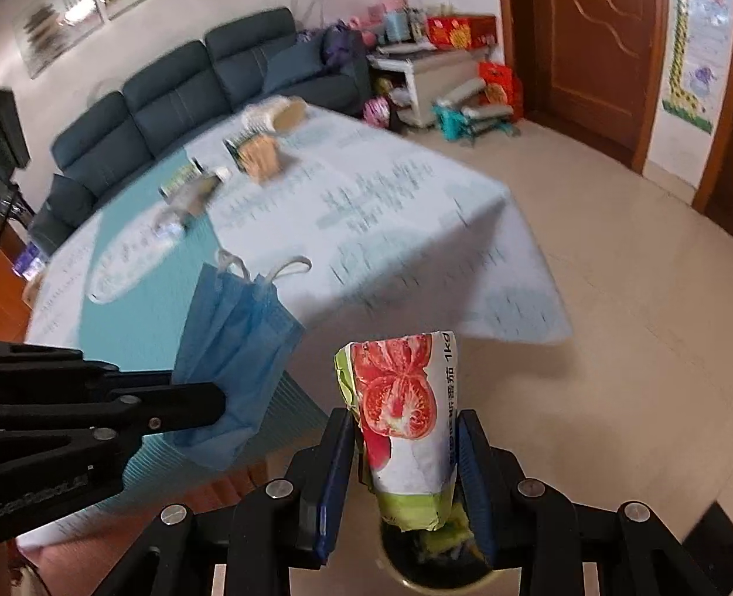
[request] Locate a tomato packet with one point.
[reply] column 408, row 417
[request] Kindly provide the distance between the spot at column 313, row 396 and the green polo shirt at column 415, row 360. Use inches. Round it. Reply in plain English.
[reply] I can't tell, because I don't see any green polo shirt.
